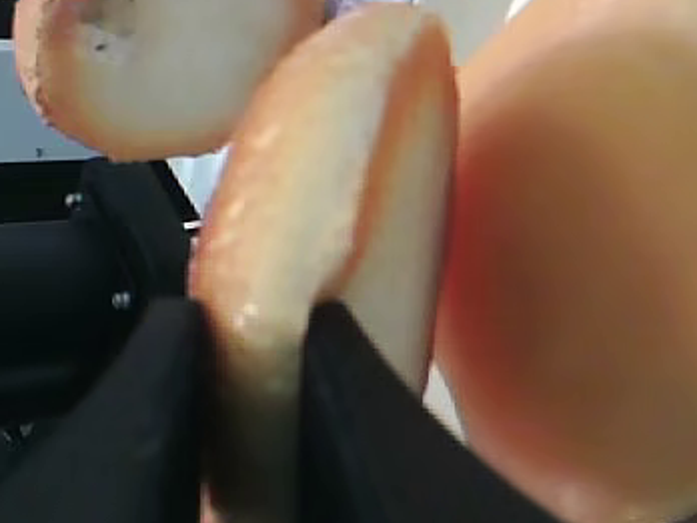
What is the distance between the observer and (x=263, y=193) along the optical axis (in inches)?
4.56

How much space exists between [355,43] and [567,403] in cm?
7.8

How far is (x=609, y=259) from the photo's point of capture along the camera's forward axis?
0.540ft

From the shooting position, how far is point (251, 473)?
116 mm

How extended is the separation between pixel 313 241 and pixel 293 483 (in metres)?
0.03

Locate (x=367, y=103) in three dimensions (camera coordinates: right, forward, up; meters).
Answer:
(0.002, 0.120, 0.019)

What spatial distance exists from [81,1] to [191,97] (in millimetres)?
50

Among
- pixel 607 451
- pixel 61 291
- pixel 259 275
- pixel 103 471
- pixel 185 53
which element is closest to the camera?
pixel 103 471

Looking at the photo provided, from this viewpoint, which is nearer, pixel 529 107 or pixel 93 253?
pixel 529 107

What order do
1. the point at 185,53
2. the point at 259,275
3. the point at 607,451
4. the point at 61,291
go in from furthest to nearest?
the point at 61,291 → the point at 185,53 → the point at 607,451 → the point at 259,275

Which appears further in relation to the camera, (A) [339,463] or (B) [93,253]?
(B) [93,253]

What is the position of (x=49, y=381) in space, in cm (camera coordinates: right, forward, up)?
(-14.0, 45.6, -5.7)

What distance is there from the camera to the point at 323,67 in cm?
12.3

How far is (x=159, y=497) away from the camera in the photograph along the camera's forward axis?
0.261ft

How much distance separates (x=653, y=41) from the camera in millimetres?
160

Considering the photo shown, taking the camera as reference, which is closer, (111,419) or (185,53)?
(111,419)

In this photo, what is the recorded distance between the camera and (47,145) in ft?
3.17

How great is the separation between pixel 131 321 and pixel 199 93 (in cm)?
18.3

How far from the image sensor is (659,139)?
0.16 meters

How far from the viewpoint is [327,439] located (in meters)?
0.09

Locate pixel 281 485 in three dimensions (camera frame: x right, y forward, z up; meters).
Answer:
(-0.008, 0.116, -0.026)

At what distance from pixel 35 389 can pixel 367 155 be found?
37.3 centimetres
